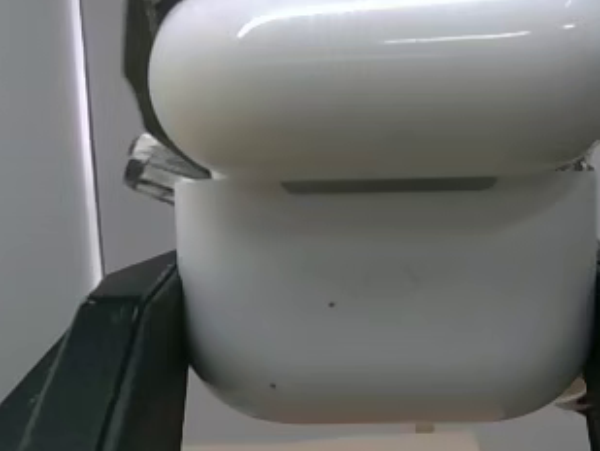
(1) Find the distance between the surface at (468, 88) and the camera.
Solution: About 2.8 inches
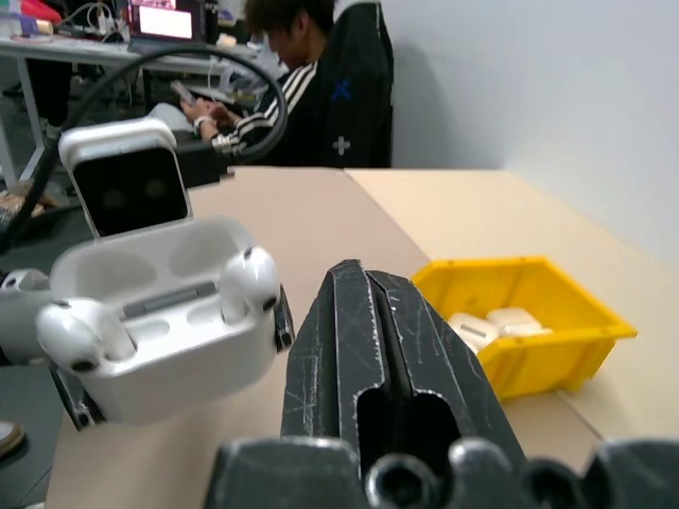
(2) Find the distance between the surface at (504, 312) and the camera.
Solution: About 17.5 inches
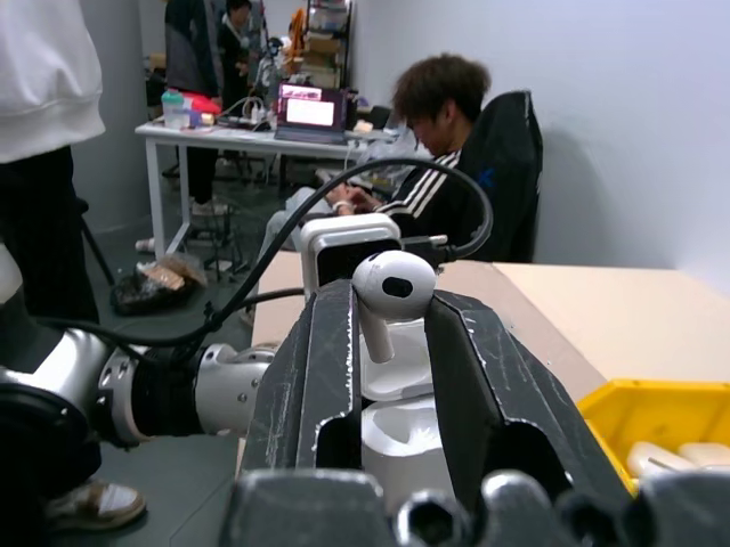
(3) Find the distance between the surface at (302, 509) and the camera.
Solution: About 1.7 inches
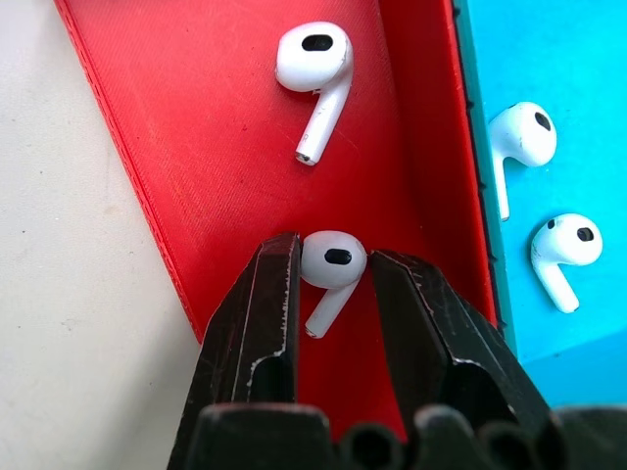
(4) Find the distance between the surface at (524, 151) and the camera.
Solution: About 3.8 inches
